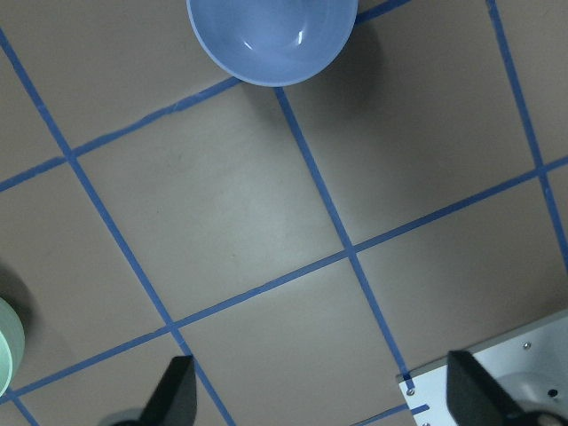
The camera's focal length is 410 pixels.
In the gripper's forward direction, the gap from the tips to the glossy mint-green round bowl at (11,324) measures 283 mm.
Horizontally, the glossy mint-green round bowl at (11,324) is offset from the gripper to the left.
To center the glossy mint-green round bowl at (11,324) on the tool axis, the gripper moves 320 mm left and 97 mm down.
